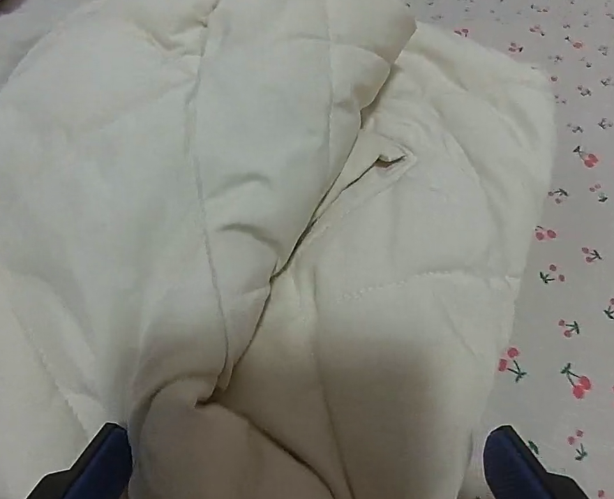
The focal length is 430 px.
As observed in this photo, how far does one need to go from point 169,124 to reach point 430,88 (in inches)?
5.03

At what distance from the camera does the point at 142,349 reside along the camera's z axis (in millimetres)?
109

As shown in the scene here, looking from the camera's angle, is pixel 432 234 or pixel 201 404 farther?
pixel 432 234

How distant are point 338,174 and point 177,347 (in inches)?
3.28

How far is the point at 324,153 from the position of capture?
14.8cm

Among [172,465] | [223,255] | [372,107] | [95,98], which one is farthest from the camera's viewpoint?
[372,107]

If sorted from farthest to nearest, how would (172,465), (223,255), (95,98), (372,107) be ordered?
(372,107)
(95,98)
(223,255)
(172,465)

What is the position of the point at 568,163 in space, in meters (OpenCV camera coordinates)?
(0.172, -0.062, 0.244)

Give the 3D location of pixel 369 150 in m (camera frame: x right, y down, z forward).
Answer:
(0.024, -0.038, 0.162)

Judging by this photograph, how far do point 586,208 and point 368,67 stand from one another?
0.537ft

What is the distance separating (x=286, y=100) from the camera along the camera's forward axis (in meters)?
0.145

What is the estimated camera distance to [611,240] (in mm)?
211

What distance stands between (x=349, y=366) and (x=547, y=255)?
0.156 meters

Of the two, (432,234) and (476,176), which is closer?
(432,234)

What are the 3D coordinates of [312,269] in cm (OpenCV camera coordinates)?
(0.2, 0.7, 14.0)

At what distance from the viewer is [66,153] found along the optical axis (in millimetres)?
135

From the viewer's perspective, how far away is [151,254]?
4.82 inches

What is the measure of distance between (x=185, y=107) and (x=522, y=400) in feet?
0.631

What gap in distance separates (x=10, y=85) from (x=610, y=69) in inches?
17.01

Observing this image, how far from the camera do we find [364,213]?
0.478ft

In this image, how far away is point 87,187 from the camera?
12.9 centimetres

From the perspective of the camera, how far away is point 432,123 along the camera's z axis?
0.600ft
